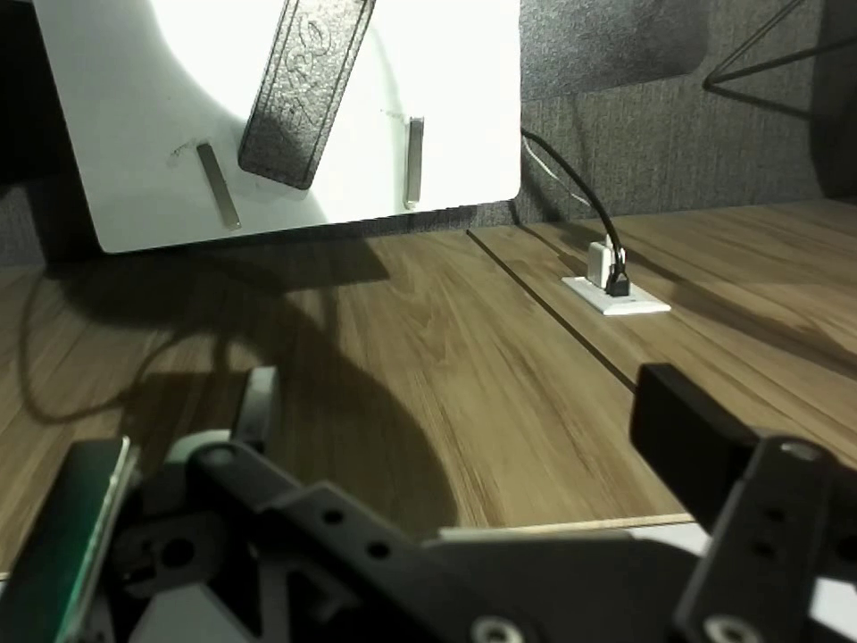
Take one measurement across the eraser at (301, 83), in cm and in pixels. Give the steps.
True size ≈ 5.1 cm
Opposite edges: (265, 71), (343, 97)
Size in the image = √((343 - 265)² + (97 - 71)²) = 82 px
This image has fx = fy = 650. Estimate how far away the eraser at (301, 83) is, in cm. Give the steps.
Distance from the camera = focal length × true size / size in the image = 650 × 5.1 / 82 = 40.4 cm
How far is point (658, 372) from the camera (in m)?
0.153
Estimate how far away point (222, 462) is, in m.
0.110
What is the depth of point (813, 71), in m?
1.178
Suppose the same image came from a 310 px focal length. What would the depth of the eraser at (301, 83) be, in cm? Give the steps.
Distance from the camera = focal length × true size / size in the image = 310 × 5.1 / 82 = 19.3 cm
